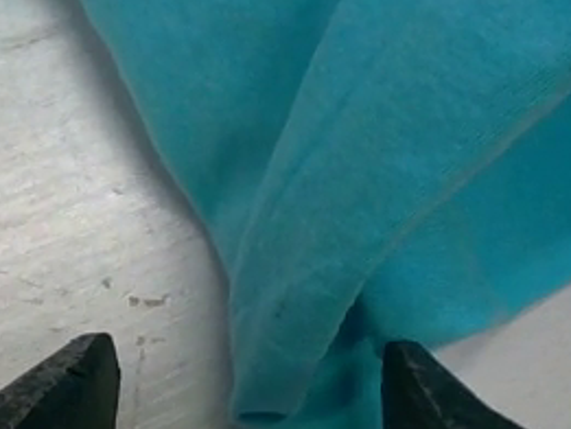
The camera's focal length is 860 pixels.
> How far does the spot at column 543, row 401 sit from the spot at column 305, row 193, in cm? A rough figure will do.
9 cm.
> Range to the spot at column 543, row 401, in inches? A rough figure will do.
7 in.
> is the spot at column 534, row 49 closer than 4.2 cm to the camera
No.
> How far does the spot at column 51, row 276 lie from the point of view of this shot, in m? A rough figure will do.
0.15 m.
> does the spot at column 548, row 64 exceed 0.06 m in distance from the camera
Yes.
